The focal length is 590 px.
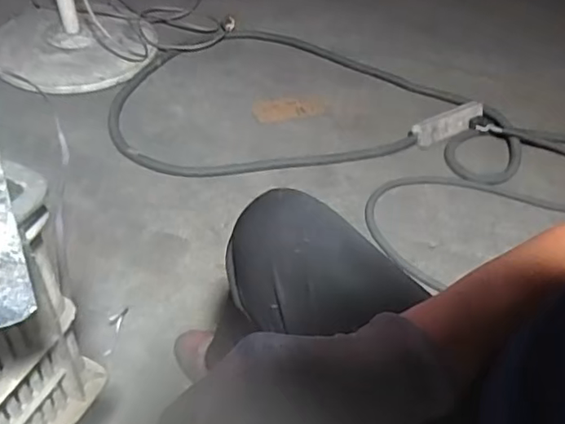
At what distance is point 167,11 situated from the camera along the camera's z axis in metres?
1.494

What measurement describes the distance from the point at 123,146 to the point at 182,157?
0.119 meters

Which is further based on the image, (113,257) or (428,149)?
(428,149)

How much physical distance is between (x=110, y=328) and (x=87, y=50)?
711 millimetres

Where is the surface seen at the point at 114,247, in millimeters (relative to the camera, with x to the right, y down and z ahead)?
(-285, 60, 1045)

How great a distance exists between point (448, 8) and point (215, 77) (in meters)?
0.594

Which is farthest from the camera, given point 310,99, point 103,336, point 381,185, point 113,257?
point 310,99

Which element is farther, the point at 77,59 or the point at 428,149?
the point at 77,59

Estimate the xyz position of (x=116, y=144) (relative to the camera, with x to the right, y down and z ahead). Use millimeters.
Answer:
(-325, -136, 1204)

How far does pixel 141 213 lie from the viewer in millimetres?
1107

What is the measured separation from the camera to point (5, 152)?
4.011 feet

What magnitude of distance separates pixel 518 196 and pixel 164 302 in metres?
0.704

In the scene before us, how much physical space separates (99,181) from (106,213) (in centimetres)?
7.6

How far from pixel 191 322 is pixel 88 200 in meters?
0.334

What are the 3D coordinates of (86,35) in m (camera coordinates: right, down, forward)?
(-0.442, -0.404, 1.377)

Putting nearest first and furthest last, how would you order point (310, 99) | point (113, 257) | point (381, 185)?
point (113, 257), point (381, 185), point (310, 99)

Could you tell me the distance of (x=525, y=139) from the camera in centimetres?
119.1

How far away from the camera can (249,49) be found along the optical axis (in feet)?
4.615

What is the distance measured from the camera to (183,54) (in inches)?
55.00

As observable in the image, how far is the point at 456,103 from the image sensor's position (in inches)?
49.41

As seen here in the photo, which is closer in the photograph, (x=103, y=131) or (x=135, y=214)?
(x=135, y=214)

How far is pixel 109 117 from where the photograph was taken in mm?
1259

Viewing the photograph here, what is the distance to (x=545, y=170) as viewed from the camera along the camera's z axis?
116.0cm
